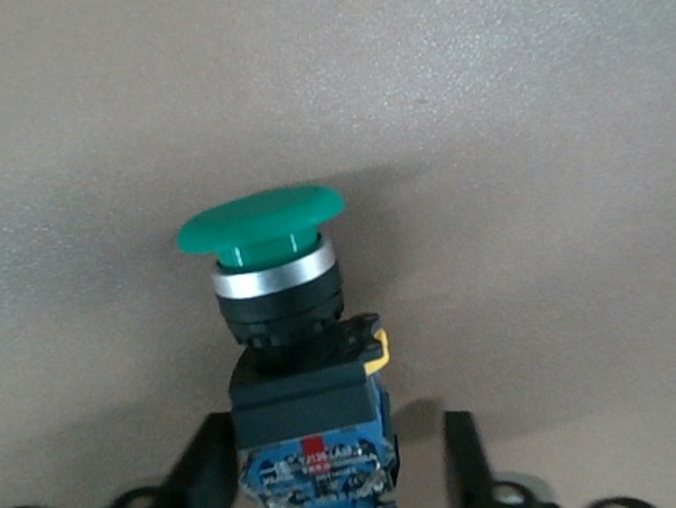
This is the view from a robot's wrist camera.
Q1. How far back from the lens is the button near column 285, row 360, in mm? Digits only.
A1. 144

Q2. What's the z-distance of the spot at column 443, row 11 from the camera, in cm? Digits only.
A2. 14.6

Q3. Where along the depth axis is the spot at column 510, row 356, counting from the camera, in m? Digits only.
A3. 0.163

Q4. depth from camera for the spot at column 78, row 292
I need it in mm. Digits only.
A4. 165

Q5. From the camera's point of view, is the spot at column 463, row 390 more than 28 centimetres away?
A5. Nope.

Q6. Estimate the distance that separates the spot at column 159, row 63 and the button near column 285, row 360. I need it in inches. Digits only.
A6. 3.2

